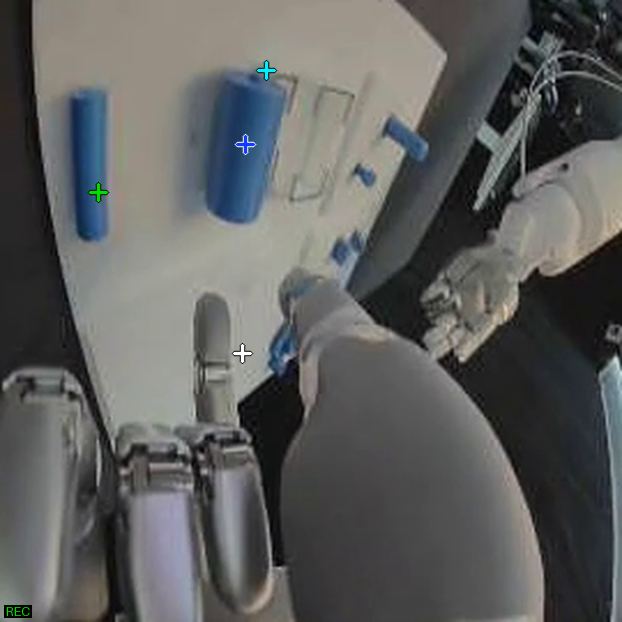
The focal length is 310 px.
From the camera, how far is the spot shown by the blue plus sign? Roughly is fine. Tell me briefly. It's about 6 inches away.
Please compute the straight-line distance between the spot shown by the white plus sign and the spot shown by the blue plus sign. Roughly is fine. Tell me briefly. Around 9 inches.
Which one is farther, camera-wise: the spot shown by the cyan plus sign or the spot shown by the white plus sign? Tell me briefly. The spot shown by the white plus sign is farther.
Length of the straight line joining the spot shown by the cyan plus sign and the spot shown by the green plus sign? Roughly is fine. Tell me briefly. 4 inches or so.
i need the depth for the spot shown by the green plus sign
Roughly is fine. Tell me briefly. It's about 4 inches away.
